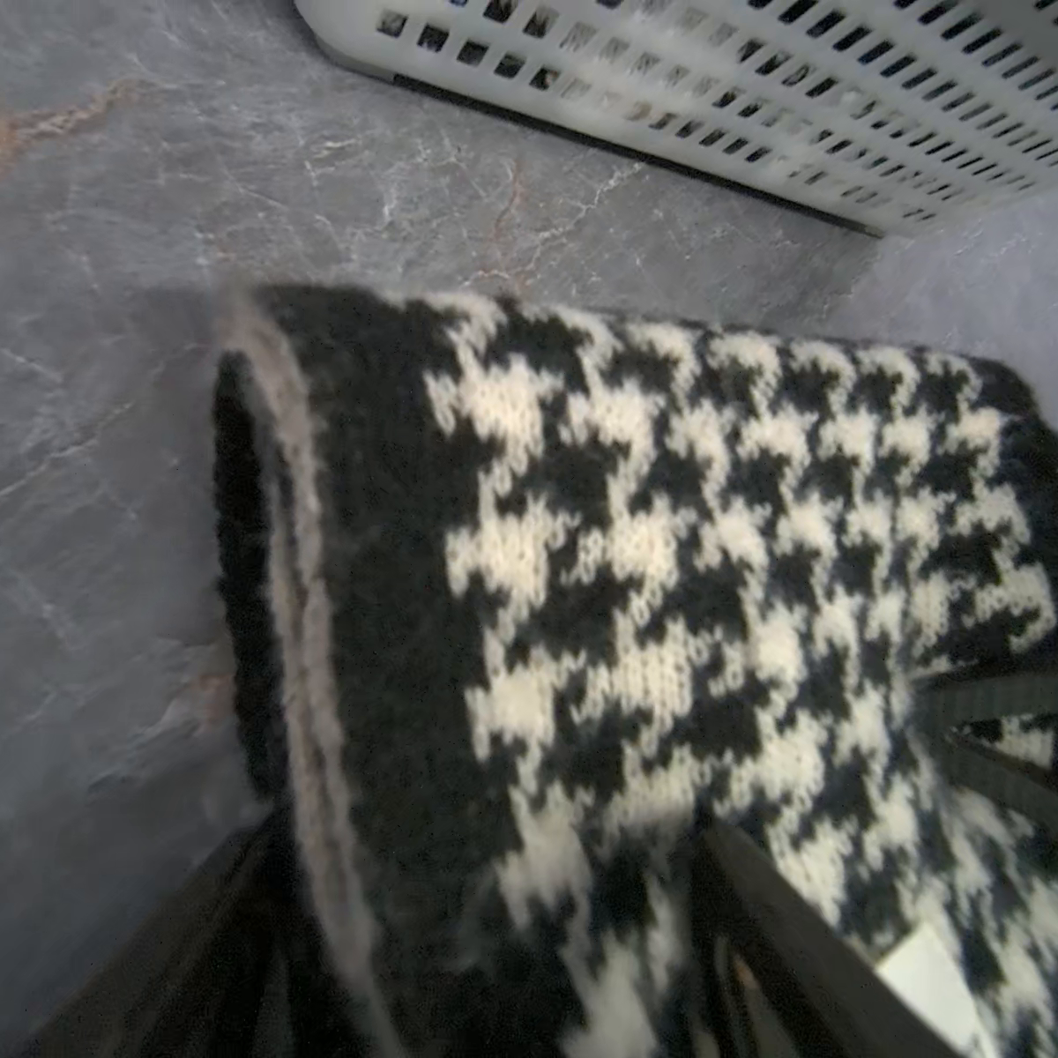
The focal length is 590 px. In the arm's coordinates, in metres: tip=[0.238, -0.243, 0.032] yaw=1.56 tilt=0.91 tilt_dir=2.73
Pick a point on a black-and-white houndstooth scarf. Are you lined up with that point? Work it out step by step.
Black-and-white houndstooth scarf: at (609, 560)
Where the gripper would land, going straight down: (469, 856)
Offset right in the picture: about 0.024 m
Offset up in the picture: about 0.046 m
Picture right, in the arm's axes = (cos(yaw), sin(yaw)) = (cos(1.56), sin(1.56)) = (0.011, 1.000)
Picture up, in the arm's axes = (-sin(yaw), cos(yaw)) = (-1.000, 0.011)
Move = offset right * picture right + offset up * picture up = 0.024 * (0.011, 1.000) + 0.046 * (-1.000, 0.011) = (-0.046, 0.025) m
Goal = tip + move = (0.238, -0.243) + (-0.046, 0.025) = (0.192, -0.218) m
Length of the move = sqrt((-0.046)^2 + 0.025^2) = 0.052 m
Lined up (within 0.02 m)? 0.052 >= 0.02, so no
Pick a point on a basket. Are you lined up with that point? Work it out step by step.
Basket: at (891, 112)
Where the gripper would land, going straight down: (469, 856)
Offset right in the picture: about 0.121 m
Offset up in the picture: about 0.181 m
Picture right, in the arm's axes = (cos(yaw), sin(yaw)) = (cos(1.56), sin(1.56)) = (0.011, 1.000)
Picture up, in the arm's axes = (-sin(yaw), cos(yaw)) = (-1.000, 0.011)
Move = offset right * picture right + offset up * picture up = 0.121 * (0.011, 1.000) + 0.181 * (-1.000, 0.011) = (-0.180, 0.123) m
Goal = tip + move = (0.238, -0.243) + (-0.180, 0.123) = (0.058, -0.120) m
Length of the move = sqrt((-0.180)^2 + 0.123^2) = 0.218 m
Lined up (within 0.02 m)? 0.218 >= 0.02, so no
